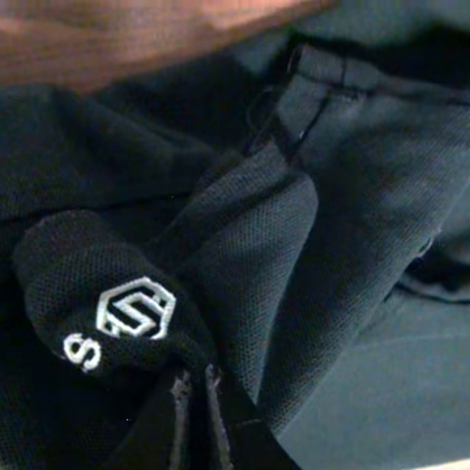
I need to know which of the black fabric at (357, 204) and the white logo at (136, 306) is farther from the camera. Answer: The black fabric.
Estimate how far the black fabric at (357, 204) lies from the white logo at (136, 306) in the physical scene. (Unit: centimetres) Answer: 8.0 cm.
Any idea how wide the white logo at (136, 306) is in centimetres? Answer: 1.6 cm.
